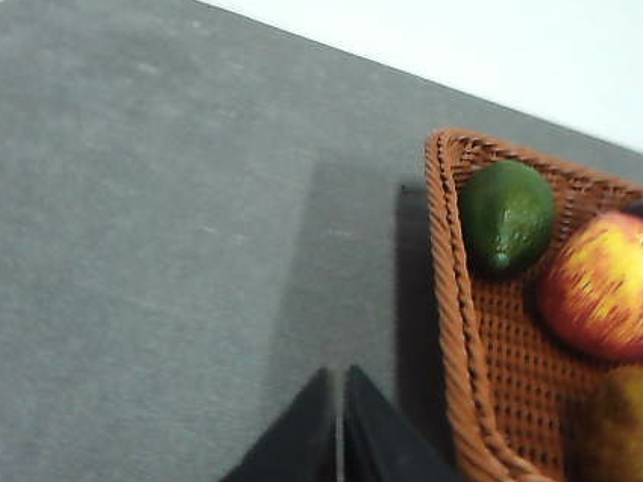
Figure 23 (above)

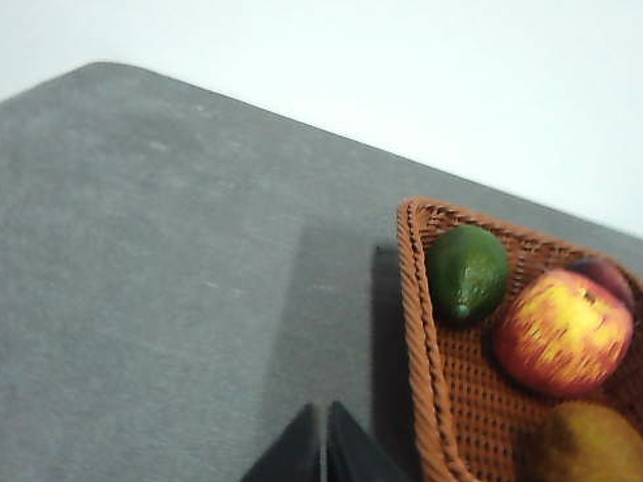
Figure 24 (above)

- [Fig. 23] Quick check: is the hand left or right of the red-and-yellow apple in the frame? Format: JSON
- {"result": "left"}
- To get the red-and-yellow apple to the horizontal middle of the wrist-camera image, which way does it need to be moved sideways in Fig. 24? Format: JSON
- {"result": "left"}
